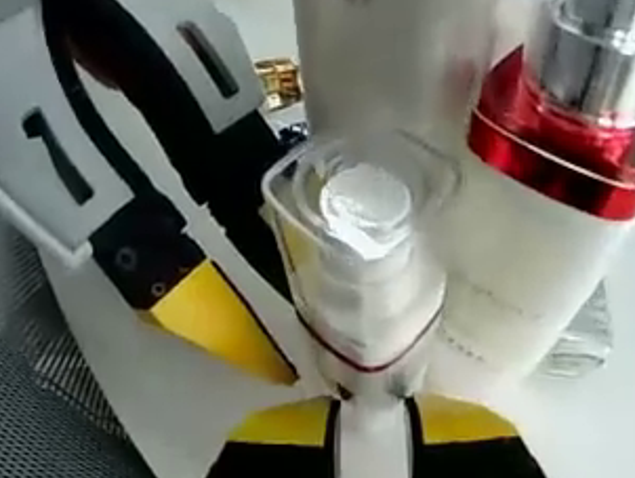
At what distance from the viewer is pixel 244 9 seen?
15.80 inches

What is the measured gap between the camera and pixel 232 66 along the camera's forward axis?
0.12 m

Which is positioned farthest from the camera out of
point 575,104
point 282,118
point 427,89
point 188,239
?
point 282,118

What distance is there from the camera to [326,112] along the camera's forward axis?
10.7 cm

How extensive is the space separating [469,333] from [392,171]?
0.195 ft

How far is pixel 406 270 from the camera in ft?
0.26

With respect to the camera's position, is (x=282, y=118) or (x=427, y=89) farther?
(x=282, y=118)

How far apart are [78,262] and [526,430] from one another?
0.525ft

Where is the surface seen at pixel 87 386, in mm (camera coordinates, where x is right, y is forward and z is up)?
(-110, 181, -70)

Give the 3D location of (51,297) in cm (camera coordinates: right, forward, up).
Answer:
(-14.9, 21.4, -3.5)

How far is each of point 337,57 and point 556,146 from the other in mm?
52

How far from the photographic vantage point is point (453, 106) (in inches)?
3.27

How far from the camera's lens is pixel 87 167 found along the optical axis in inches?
3.74

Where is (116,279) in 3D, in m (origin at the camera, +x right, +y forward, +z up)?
(-0.047, 0.097, -0.010)

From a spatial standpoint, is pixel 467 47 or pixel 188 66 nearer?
pixel 467 47

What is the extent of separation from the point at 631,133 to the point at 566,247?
2.5cm

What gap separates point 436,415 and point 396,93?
0.07 metres

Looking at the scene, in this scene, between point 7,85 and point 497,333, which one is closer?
point 7,85

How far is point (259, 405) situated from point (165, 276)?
88 mm

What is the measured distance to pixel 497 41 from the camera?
0.231 ft

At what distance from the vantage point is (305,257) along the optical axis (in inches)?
3.31

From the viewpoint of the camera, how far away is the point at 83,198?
3.70 inches

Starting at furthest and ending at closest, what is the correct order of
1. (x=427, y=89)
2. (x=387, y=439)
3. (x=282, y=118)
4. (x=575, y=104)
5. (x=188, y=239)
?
(x=282, y=118) → (x=387, y=439) → (x=188, y=239) → (x=427, y=89) → (x=575, y=104)
